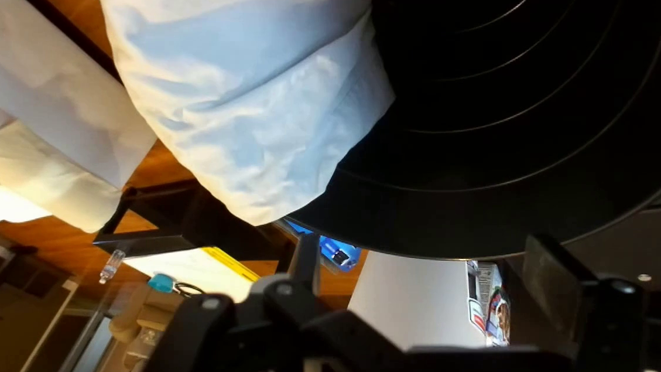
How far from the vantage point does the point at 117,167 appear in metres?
1.76

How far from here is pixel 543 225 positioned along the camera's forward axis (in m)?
0.28

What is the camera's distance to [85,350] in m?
5.87

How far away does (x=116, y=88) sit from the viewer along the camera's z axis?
72.68 inches

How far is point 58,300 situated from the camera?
5507mm

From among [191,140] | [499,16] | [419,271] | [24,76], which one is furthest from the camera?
[24,76]

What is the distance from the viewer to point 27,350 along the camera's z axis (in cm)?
515.0

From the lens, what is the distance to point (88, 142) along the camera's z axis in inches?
66.24

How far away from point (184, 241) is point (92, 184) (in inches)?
27.08

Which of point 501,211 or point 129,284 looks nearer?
point 501,211

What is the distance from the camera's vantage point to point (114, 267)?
2.56m

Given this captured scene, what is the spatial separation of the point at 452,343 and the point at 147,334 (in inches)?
179.88

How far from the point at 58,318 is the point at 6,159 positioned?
5192mm

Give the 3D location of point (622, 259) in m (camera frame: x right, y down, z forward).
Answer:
(0.511, 0.129, 0.731)

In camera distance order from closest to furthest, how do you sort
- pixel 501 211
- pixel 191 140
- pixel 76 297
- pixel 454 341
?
1. pixel 191 140
2. pixel 501 211
3. pixel 454 341
4. pixel 76 297

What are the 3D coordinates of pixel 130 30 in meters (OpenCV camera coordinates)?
(-0.093, -0.072, 0.205)

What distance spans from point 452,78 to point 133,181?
2788 mm

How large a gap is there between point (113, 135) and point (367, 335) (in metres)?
1.93

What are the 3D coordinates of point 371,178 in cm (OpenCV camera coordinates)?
(3.6, -0.6, 37.0)

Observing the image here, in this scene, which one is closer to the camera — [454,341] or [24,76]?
[454,341]

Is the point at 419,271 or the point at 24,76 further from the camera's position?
the point at 24,76

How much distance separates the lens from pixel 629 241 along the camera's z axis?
2.242 feet

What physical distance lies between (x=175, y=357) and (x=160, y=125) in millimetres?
194
